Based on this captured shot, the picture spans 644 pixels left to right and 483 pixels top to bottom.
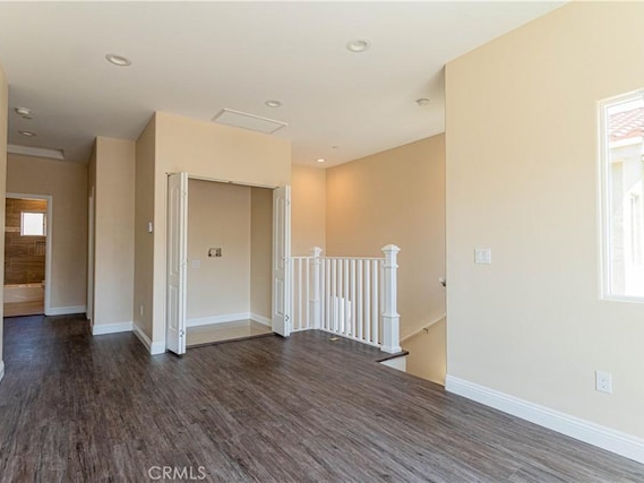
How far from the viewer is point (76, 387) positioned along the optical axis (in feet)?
10.2

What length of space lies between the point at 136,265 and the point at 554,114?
17.1 ft

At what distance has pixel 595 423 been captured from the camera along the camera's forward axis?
7.62 ft

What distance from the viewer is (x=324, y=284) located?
5.50m

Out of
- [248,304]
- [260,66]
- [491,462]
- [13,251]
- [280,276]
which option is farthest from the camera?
[13,251]

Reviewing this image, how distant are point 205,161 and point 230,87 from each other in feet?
4.01

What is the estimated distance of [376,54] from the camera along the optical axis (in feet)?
9.80

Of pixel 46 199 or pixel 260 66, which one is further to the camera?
pixel 46 199

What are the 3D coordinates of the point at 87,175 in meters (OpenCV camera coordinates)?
(-4.40, -1.23, 6.62)

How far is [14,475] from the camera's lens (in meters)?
1.90

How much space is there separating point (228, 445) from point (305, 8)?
2.87 metres

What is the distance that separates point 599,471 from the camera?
6.73 ft

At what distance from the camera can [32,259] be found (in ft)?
32.2

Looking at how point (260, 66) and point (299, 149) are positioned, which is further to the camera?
point (299, 149)

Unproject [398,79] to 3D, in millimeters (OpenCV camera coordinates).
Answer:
(725, -1532, 3441)

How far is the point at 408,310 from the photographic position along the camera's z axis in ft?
18.4

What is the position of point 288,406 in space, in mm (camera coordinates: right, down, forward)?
(-269, 1299, 2824)

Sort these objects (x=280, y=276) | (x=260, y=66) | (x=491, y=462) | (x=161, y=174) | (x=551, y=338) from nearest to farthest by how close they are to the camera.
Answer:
(x=491, y=462), (x=551, y=338), (x=260, y=66), (x=161, y=174), (x=280, y=276)

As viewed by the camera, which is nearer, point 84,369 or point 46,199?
point 84,369

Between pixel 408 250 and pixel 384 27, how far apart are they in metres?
3.56

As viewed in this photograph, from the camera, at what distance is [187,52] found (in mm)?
2887

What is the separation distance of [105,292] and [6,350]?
1.27 meters

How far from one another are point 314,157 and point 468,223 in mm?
3935
